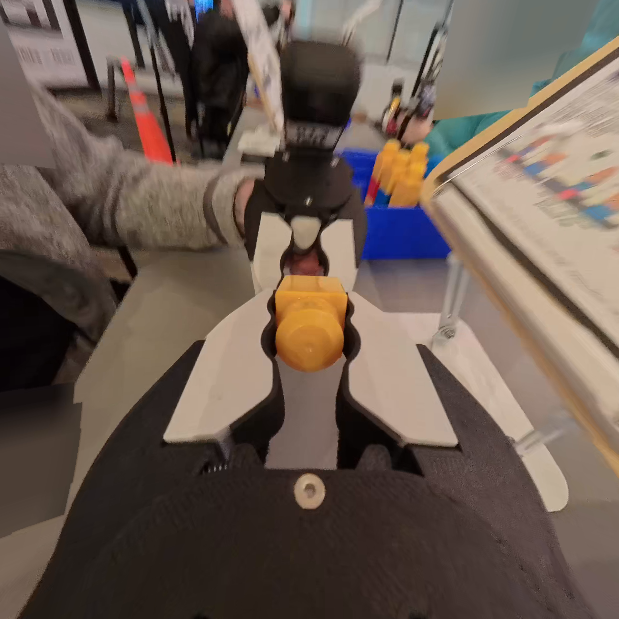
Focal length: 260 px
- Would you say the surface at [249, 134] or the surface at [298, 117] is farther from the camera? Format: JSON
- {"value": "surface at [249, 134]"}
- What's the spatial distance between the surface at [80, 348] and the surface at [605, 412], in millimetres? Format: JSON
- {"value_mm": 456}
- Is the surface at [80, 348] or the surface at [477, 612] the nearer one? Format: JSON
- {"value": "surface at [477, 612]"}
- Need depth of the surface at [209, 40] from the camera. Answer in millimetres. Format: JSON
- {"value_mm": 1573}
